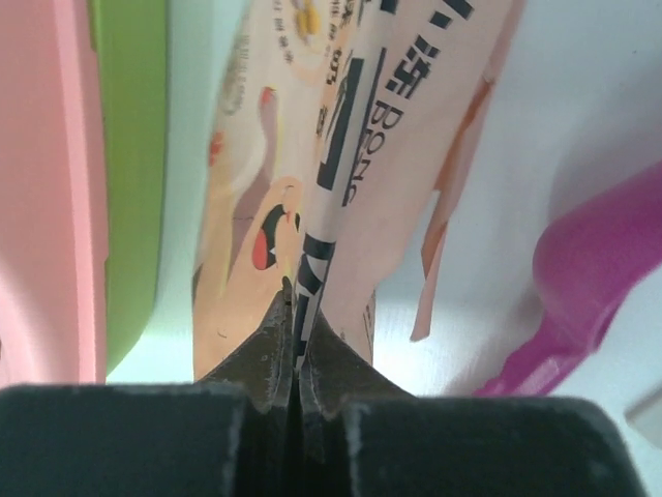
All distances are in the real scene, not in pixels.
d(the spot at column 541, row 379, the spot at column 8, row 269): 25.2 centimeters.
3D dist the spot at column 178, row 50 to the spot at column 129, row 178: 8.7 centimeters.
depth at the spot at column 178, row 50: 26.6 centimeters.
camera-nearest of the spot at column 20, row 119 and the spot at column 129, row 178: The spot at column 20, row 119.
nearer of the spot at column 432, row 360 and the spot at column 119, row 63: The spot at column 119, row 63.
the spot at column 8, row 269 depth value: 19.3 centimeters.
